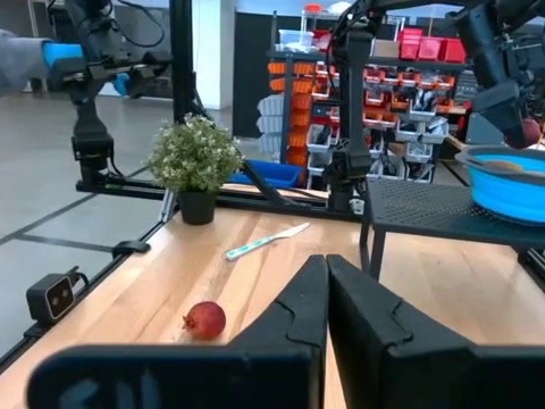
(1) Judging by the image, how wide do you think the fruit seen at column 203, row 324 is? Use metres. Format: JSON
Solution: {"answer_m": 0.05}
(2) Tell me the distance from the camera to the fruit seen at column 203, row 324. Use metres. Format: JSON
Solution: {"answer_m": 0.44}
